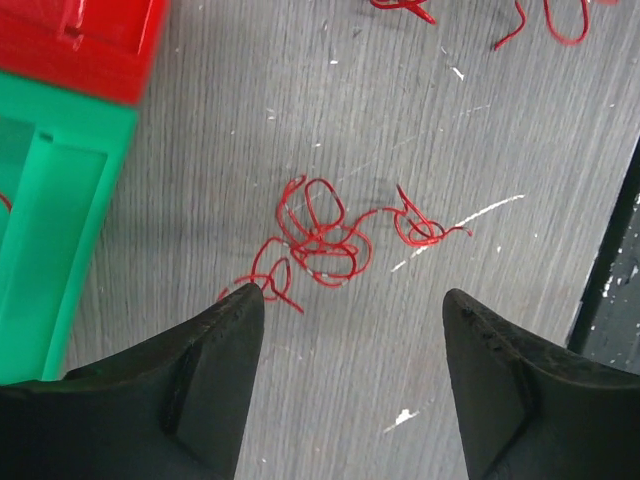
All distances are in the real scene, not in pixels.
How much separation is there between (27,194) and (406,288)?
16.3 centimetres

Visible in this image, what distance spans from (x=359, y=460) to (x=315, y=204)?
16.2 cm

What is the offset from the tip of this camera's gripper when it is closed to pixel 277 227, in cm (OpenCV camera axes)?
(-3.0, -2.4, 5.1)

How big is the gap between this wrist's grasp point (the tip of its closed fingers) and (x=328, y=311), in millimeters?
72

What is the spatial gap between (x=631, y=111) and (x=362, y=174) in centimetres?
15.0

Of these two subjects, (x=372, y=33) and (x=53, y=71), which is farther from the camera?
(x=372, y=33)

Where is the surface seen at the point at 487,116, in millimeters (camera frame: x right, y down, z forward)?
(80, -59, 200)

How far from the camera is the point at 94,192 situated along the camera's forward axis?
5.83 inches

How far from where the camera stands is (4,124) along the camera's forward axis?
16.5 centimetres

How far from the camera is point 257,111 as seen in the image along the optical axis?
0.595 ft

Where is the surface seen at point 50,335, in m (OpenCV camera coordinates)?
(-0.095, 0.034, 0.161)

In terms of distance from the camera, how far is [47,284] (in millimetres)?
151

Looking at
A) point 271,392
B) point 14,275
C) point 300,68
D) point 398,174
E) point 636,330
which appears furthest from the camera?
point 636,330

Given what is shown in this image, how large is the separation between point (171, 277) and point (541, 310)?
0.671ft

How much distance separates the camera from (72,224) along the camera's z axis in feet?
0.48

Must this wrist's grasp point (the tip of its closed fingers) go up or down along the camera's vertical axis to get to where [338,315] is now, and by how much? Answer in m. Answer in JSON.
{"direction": "down", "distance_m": 0.020}

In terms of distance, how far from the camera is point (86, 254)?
0.16 meters

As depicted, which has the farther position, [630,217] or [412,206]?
[630,217]

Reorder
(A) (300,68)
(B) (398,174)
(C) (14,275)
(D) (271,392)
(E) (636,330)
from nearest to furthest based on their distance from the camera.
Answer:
(C) (14,275)
(A) (300,68)
(B) (398,174)
(D) (271,392)
(E) (636,330)

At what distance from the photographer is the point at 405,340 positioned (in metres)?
0.23

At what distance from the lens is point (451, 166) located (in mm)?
205

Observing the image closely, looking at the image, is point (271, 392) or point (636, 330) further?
point (636, 330)

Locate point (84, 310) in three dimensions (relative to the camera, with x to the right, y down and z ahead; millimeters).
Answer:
(-102, 31, 196)

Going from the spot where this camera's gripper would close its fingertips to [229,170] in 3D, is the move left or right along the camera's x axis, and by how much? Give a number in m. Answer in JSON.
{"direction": "left", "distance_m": 0.049}

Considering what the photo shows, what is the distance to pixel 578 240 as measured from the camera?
0.23 metres

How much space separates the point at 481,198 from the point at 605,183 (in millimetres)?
77

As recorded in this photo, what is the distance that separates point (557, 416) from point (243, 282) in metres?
0.16
